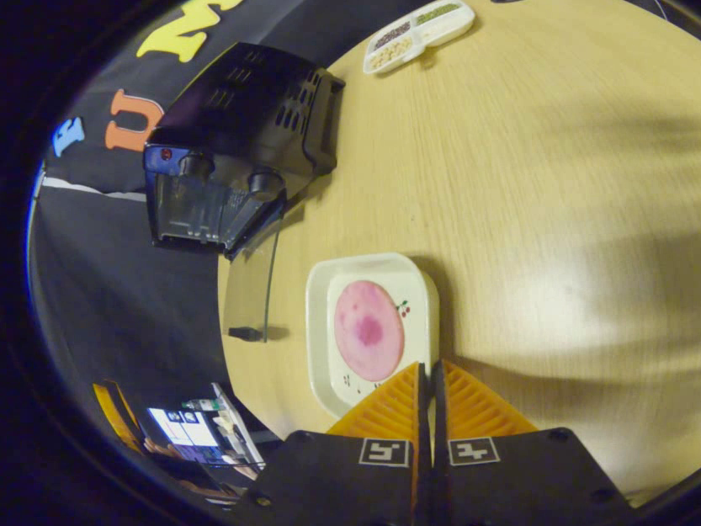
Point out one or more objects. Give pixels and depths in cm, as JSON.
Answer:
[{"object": "oven", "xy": [239, 149], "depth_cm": 21.7}, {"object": "white plate", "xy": [323, 305], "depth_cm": 24.2}, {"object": "worktop", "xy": [559, 204], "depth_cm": 10.2}]

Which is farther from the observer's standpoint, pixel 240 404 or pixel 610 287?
pixel 240 404

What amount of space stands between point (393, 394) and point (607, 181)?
159 millimetres

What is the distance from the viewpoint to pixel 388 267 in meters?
0.180

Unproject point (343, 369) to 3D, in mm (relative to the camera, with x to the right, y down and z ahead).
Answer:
(-11, 105, 220)

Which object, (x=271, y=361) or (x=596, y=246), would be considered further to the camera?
(x=271, y=361)

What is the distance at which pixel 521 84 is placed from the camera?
117mm

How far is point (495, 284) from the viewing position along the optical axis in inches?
5.12

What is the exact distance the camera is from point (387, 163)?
0.215 m

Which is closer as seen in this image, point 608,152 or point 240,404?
point 608,152

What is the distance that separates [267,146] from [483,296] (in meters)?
0.239

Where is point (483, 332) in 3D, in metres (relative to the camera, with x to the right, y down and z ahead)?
(0.072, 0.046, 0.133)

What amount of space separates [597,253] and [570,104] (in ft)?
0.343

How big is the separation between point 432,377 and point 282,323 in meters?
0.270

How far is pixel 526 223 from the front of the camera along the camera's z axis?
0.386 feet

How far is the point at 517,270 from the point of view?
4.74 inches

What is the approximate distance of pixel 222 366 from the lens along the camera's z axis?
4.191 ft

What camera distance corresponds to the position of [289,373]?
345 millimetres
